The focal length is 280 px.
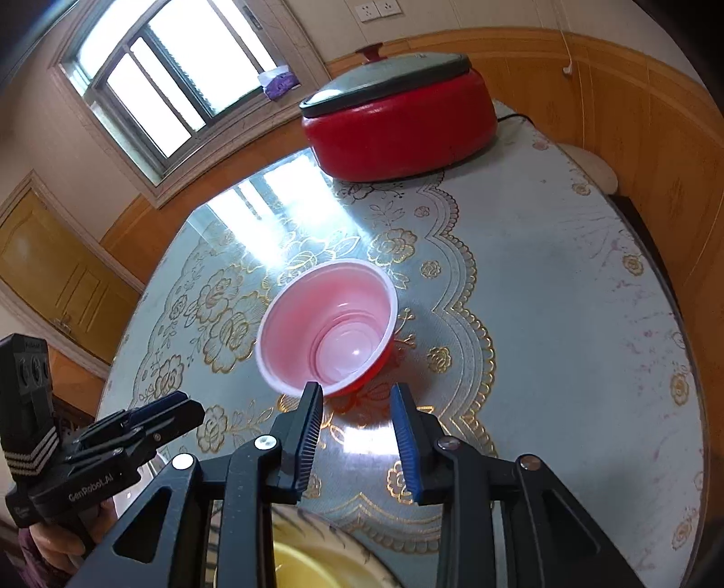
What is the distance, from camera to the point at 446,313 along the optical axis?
0.227m

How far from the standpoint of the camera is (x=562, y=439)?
0.446 ft

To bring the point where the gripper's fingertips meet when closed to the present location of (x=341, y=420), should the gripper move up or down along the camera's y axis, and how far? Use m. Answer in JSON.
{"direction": "down", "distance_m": 0.048}

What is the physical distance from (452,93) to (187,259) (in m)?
0.614

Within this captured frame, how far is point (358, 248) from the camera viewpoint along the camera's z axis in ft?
1.042

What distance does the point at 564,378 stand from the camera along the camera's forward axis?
0.513 ft

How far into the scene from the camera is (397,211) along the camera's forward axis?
0.327m

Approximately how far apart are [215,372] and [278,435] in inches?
10.52

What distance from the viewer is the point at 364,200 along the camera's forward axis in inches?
14.65

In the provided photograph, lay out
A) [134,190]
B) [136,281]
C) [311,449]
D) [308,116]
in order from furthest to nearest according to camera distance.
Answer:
1. [136,281]
2. [134,190]
3. [308,116]
4. [311,449]

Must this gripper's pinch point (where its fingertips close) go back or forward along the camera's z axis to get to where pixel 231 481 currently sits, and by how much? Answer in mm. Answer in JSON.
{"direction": "back", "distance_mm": 70}

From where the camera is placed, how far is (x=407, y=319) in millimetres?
240

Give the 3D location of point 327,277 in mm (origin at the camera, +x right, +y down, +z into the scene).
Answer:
(-25, -33, 235)

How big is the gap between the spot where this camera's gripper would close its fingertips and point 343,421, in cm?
9.7

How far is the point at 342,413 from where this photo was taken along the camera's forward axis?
0.216 metres

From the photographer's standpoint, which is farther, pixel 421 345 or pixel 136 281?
pixel 136 281

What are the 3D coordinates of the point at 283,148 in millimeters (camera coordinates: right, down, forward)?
(-359, -826, 1153)

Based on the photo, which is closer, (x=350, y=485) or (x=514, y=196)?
(x=350, y=485)

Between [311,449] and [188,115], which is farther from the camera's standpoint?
[188,115]

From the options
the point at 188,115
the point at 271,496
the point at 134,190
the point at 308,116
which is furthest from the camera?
the point at 134,190

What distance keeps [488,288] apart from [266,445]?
21.4cm

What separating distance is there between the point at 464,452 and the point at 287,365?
0.567 feet

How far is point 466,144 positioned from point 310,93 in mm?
1037

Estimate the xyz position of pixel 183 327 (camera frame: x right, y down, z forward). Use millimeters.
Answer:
(-290, 19, 399)

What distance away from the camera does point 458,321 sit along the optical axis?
219 mm

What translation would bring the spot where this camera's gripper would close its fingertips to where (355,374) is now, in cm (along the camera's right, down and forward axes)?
(-0.1, -0.1, 3.6)

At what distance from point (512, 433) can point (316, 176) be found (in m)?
0.515
